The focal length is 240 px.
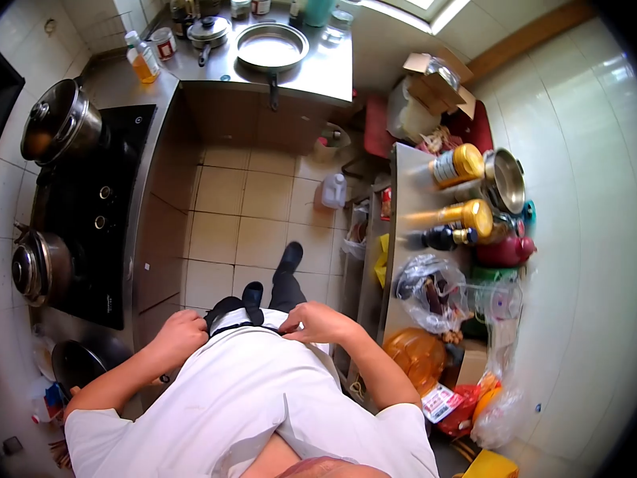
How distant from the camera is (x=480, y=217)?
696 millimetres

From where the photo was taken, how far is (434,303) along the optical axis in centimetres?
77.8

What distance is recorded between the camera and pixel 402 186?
95.9 centimetres

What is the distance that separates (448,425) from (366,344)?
2.552 feet

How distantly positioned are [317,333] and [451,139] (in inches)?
47.65

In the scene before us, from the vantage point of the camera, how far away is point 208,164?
1.39 meters

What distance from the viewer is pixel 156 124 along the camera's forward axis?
607 mm

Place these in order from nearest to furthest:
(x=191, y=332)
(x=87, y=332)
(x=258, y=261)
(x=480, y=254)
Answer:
(x=191, y=332), (x=87, y=332), (x=480, y=254), (x=258, y=261)

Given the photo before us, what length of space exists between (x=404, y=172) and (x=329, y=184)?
0.52 meters

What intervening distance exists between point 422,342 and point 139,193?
1050 millimetres

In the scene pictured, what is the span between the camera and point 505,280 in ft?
2.44

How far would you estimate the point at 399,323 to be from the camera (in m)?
0.80

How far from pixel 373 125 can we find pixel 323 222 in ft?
2.25

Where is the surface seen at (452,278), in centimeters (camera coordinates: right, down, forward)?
(45.6, 12.8, 72.6)

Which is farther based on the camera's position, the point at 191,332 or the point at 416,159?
the point at 416,159

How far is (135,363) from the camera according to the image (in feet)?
0.91

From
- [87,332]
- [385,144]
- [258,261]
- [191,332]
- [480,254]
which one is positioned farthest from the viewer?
[258,261]

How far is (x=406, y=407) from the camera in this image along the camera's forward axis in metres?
0.35

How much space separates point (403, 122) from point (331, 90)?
0.49 m

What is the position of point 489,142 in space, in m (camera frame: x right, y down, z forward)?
(0.917, -0.510, 0.981)

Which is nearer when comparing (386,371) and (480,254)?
(386,371)

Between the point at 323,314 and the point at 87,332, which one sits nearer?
the point at 323,314

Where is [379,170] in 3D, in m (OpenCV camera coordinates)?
(0.395, -0.435, 1.478)
